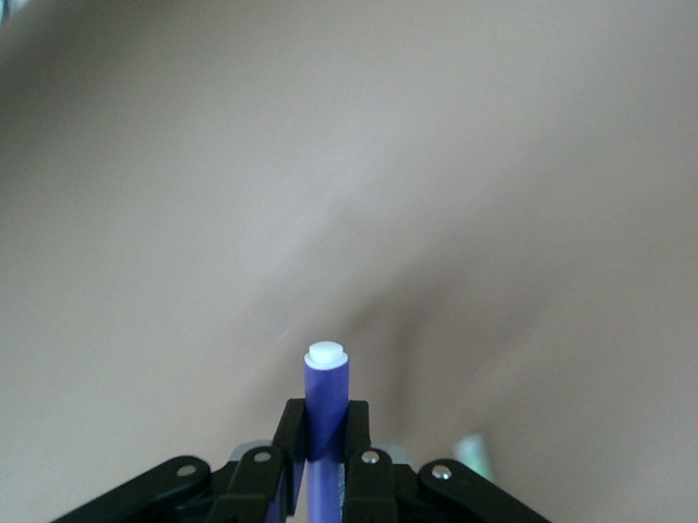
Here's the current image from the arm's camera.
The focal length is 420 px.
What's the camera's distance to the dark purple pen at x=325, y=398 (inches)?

5.7 in

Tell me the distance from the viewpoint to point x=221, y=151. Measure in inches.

11.7 in

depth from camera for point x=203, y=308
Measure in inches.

12.2 in

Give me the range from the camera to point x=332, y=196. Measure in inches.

11.9 in

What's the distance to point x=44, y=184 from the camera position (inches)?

11.7 in

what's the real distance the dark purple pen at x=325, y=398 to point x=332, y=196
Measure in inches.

7.3 in

